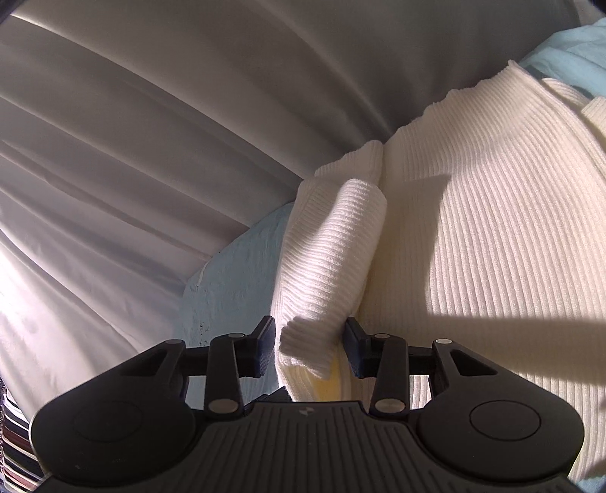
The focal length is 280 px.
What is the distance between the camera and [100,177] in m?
0.45

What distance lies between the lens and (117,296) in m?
0.72

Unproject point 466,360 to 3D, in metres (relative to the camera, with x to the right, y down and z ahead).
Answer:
(0.050, 0.032, 0.075)

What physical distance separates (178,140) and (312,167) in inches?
8.48

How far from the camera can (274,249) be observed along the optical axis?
0.38m

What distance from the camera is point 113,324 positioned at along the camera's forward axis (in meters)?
0.72

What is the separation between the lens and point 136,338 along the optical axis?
0.76 metres

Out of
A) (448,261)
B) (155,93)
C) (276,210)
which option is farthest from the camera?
(276,210)

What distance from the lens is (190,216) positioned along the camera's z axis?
556mm

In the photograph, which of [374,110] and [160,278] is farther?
[160,278]

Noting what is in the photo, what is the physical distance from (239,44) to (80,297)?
2.675 ft

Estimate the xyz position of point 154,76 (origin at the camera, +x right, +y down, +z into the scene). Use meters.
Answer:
(-0.186, -0.221, 0.256)

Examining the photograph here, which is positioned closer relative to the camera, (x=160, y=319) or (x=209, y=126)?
(x=209, y=126)

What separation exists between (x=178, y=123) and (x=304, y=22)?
235 millimetres

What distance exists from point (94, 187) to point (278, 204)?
413 mm

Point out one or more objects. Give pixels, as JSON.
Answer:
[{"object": "sleeve", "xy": [333, 242]}]

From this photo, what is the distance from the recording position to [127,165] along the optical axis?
0.43 metres

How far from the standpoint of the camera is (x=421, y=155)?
208 millimetres
